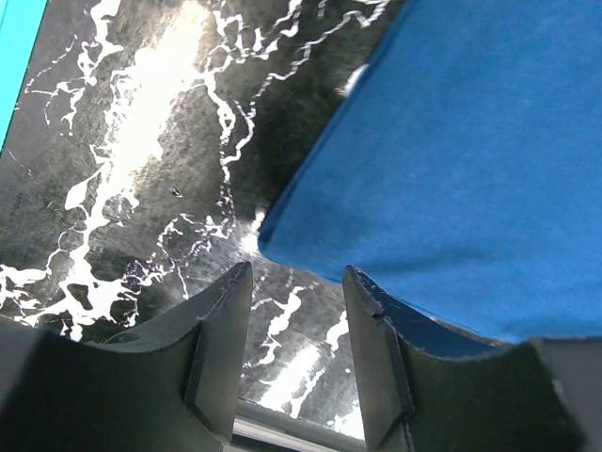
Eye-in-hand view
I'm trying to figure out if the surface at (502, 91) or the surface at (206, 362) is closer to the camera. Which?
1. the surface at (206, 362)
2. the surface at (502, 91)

1

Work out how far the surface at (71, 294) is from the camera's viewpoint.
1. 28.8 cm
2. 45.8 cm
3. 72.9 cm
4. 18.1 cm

4

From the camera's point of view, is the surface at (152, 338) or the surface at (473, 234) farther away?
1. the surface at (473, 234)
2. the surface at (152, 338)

1

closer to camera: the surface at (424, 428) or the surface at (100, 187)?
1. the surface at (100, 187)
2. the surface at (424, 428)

2

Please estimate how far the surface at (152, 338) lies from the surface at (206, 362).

1.5 cm

